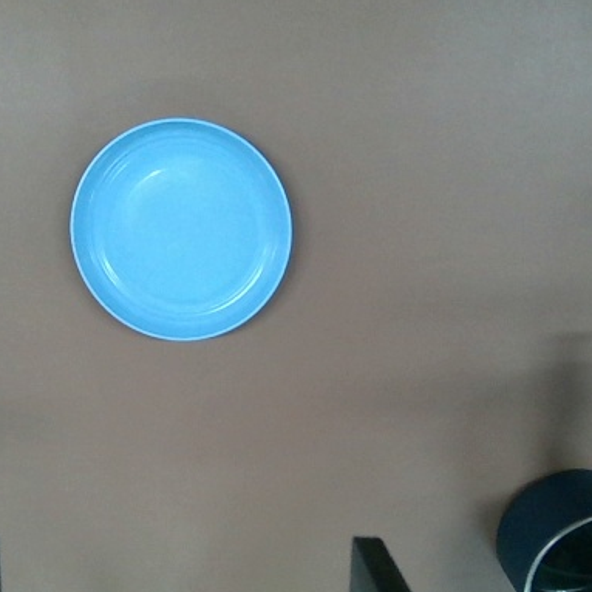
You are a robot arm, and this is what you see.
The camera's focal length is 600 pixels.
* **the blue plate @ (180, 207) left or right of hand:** left
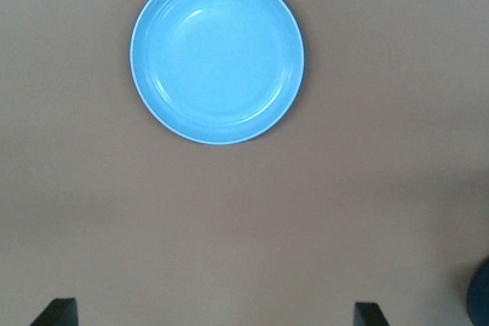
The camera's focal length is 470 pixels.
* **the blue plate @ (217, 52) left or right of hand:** left
